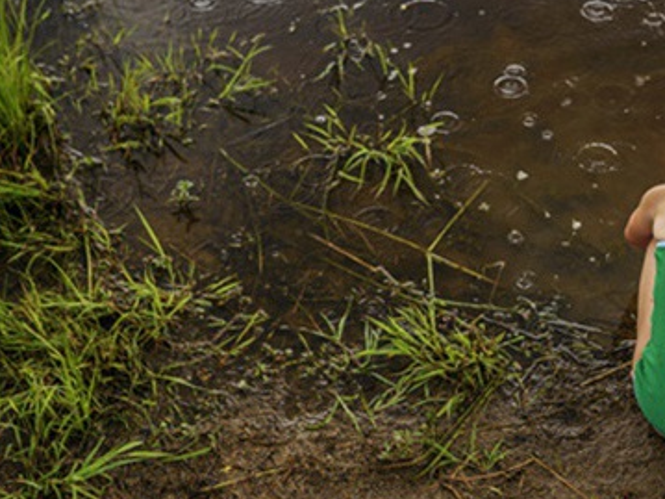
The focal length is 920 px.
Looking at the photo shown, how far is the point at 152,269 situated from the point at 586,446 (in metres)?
1.34

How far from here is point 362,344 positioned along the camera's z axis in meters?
2.61

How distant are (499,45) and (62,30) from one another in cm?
168

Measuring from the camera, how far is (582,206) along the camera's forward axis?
2.81 m

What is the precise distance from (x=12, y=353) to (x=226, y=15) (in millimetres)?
1567

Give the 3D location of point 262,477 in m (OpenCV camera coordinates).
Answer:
(-0.16, 0.54, 2.36)

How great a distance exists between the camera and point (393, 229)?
2.85 m

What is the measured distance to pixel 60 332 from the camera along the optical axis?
8.75ft

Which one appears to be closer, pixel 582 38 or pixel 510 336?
pixel 510 336

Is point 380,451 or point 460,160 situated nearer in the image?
point 380,451

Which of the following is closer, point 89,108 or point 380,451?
point 380,451

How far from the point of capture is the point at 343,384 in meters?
2.52

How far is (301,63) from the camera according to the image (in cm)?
338

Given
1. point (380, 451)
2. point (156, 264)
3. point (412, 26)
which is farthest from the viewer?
point (412, 26)

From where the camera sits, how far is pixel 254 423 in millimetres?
2463

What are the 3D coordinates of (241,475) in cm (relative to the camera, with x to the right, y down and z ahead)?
(-21, 54, 236)

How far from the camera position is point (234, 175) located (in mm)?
3066

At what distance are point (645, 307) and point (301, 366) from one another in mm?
925

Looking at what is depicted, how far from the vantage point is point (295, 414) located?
2.47 m

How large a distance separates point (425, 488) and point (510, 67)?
5.29ft

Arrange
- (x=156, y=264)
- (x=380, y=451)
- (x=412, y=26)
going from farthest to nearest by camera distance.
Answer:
(x=412, y=26), (x=156, y=264), (x=380, y=451)

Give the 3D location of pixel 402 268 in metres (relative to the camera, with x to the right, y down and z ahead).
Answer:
(0.21, 0.05, 2.75)

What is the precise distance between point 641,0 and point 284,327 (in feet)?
6.35
